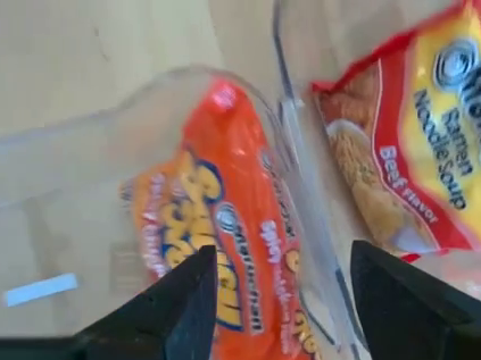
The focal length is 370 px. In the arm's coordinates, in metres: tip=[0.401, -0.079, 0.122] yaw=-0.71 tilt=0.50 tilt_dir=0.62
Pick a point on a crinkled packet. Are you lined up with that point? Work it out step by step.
Crinkled packet: at (455, 177)
Spot straight below the gripper: (260, 265)
Gap right in the image: about 0.102 m
Gap up in the image: about 0.042 m
Image right, in the arm's axes = (cos(yaw), sin(yaw)) = (cos(-0.71), sin(-0.71)) = (0.758, -0.652)
Image up, in the arm's axes = (-sin(yaw), cos(yaw)) = (0.652, 0.758)
Move = gap right * image right + gap up * image up = 0.102 * (0.758, -0.652) + 0.042 * (0.652, 0.758) = (0.105, -0.035) m
Goal = tip + move = (0.401, -0.079) + (0.105, -0.035) = (0.506, -0.114) m
Length of the move = sqrt(0.105^2 + (-0.035)^2) = 0.111 m
Lined up (within 0.02 m)? 0.111 >= 0.02, so no
